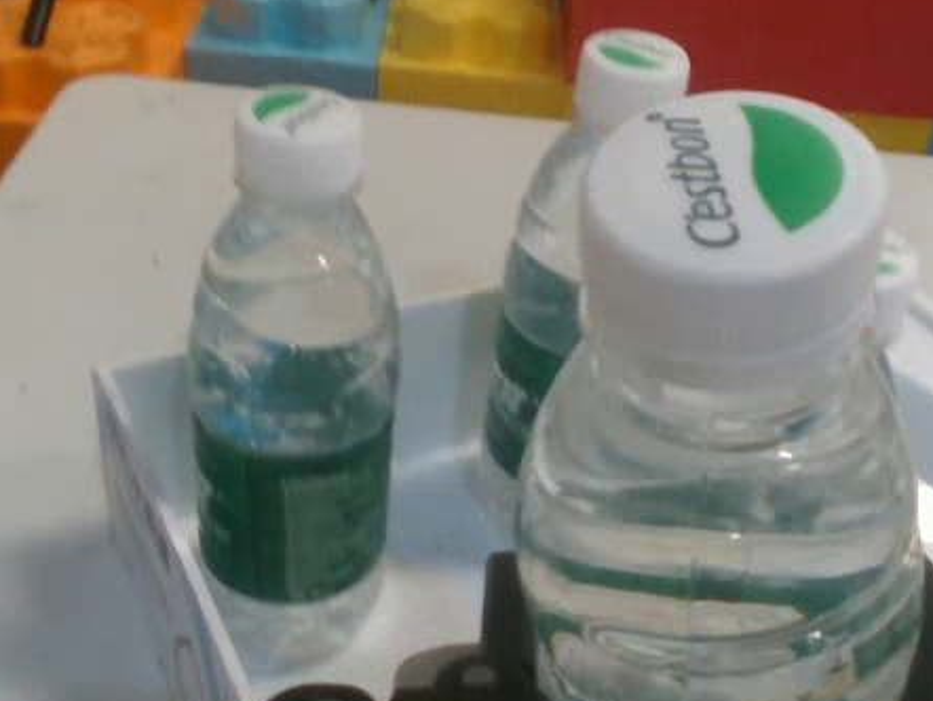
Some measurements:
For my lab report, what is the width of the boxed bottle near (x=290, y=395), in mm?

58

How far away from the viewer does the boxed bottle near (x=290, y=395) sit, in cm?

34.5

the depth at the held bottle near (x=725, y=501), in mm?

144

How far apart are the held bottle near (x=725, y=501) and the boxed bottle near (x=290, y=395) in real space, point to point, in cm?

21.6

